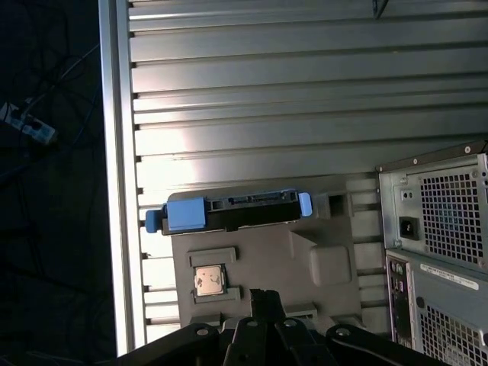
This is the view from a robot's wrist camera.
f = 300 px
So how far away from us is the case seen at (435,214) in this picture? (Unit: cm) ~28.8 centimetres.
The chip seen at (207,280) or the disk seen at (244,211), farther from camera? The chip.
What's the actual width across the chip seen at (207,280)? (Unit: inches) ~1.4 inches.
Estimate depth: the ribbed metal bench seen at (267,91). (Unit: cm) ~38.0 centimetres.
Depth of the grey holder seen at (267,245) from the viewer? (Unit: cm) ~36.4 centimetres.
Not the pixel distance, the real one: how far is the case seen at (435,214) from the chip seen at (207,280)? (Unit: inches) ~9.8 inches.
